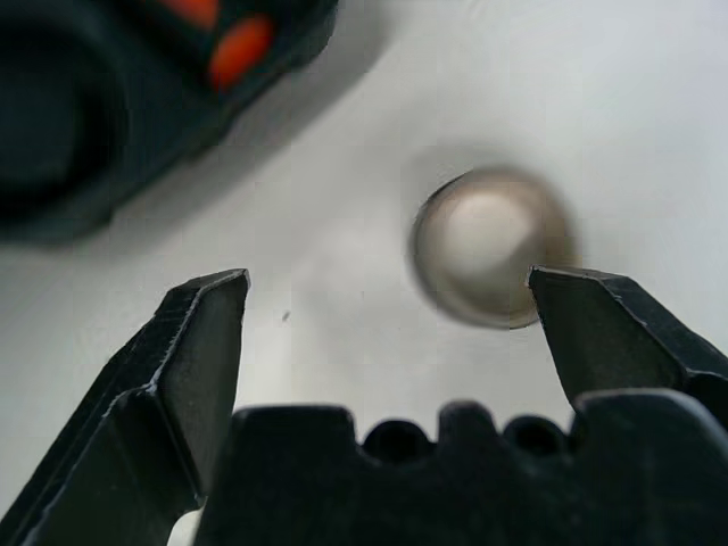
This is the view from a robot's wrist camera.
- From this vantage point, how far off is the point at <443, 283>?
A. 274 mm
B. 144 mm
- B. 144 mm
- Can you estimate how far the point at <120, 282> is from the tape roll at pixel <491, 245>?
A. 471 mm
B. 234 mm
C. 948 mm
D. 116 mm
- D. 116 mm
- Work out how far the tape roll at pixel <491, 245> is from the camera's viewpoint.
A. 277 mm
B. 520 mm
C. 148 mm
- C. 148 mm
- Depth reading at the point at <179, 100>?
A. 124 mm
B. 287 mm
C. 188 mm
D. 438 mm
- A. 124 mm
